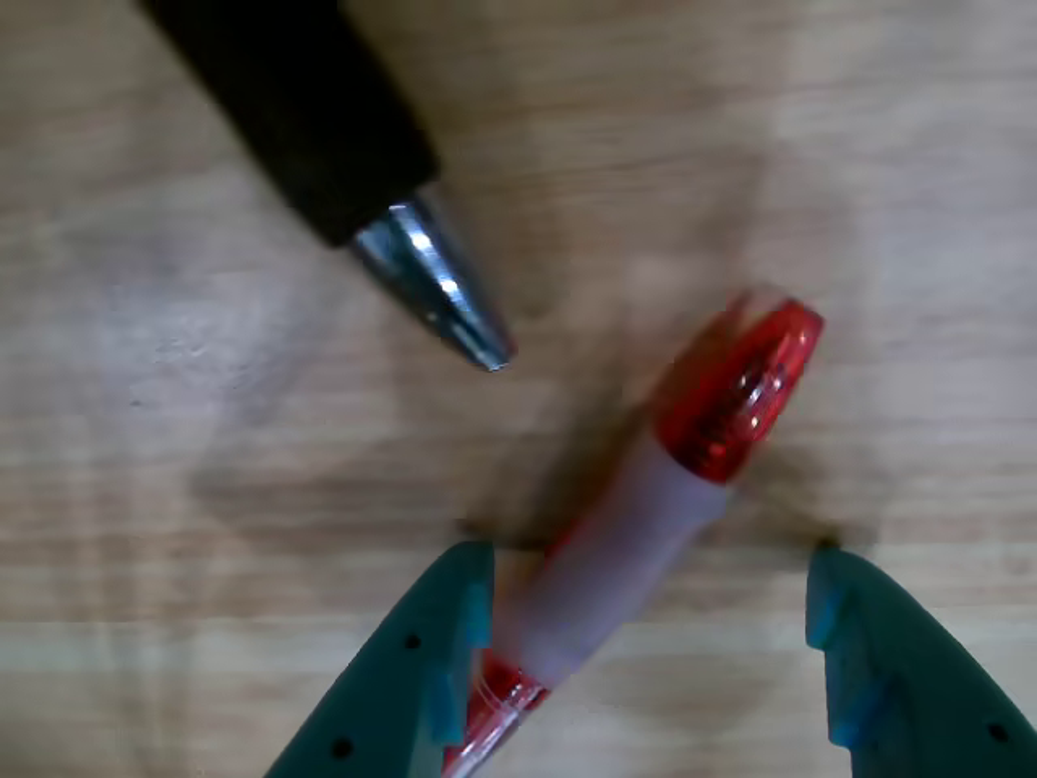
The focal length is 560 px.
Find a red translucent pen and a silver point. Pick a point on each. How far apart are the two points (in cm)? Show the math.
Red translucent pen: at (728, 397), depth ≈ 10.1 cm
Silver point: at (430, 276), depth ≈ 9.9 cm
Difference in the image plane ≈ 5.7 cm
Depth difference = 10.1 - 9.9 = 0.2 cm
Distance = √(difference in the image plane² + depth difference²) = √(5.7² + 0.2²) = 5.7 cm
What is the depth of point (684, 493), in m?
0.104
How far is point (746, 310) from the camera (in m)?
0.104
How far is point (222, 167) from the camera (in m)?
0.106
